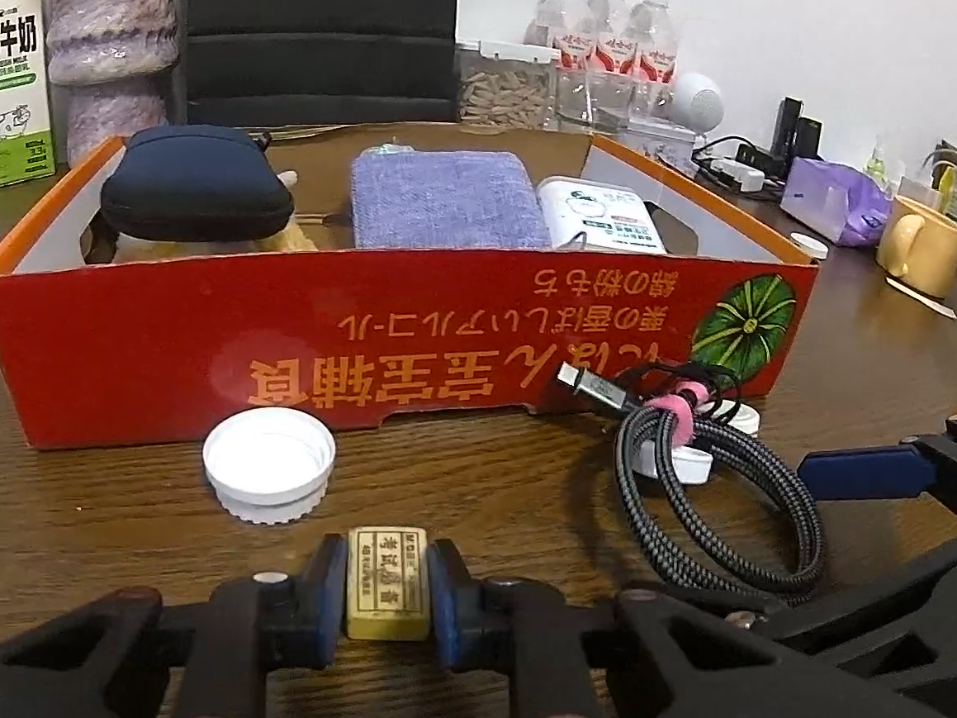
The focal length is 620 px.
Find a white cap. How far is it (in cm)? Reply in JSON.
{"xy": [271, 464], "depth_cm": 18.9}
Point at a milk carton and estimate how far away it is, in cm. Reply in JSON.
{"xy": [12, 80], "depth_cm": 47.7}
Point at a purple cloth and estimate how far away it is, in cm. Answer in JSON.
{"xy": [444, 200], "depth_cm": 32.2}
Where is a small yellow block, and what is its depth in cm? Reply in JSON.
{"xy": [388, 584], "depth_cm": 14.0}
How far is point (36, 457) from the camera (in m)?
0.207
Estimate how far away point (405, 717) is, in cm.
13.9
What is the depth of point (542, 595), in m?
0.099
